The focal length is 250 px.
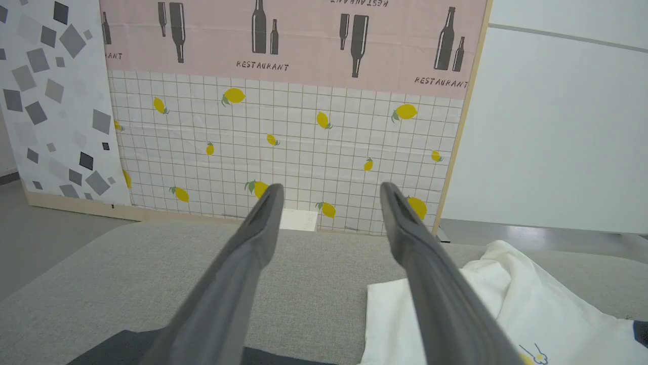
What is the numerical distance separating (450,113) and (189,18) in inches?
35.72

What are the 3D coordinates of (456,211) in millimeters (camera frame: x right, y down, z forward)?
(616, 176, 1125)

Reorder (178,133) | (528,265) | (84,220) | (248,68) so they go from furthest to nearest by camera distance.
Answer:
(84,220) → (178,133) → (248,68) → (528,265)

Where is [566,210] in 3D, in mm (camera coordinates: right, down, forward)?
(1125, 173, 1089)

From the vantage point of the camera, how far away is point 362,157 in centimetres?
89.4

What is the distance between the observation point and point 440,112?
826 millimetres

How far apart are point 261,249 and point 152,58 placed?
3.335 feet

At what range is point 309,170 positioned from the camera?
3.032ft

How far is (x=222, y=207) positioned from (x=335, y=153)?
1.680ft

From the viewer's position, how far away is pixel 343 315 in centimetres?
28.4

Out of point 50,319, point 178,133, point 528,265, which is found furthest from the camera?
point 178,133

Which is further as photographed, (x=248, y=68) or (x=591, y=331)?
(x=248, y=68)

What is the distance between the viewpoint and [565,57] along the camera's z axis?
89.8 cm

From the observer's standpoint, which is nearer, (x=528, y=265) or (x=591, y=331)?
(x=591, y=331)

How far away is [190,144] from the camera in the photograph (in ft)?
3.022

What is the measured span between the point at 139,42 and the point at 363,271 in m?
0.994

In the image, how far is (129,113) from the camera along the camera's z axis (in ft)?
2.930

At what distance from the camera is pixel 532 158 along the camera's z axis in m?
1.026

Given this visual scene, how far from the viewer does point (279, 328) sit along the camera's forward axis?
0.262m

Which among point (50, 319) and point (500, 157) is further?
point (500, 157)

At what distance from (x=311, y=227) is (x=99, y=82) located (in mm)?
915

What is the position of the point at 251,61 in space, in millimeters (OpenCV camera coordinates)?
(-231, -366, 812)

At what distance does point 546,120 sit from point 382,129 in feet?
2.353
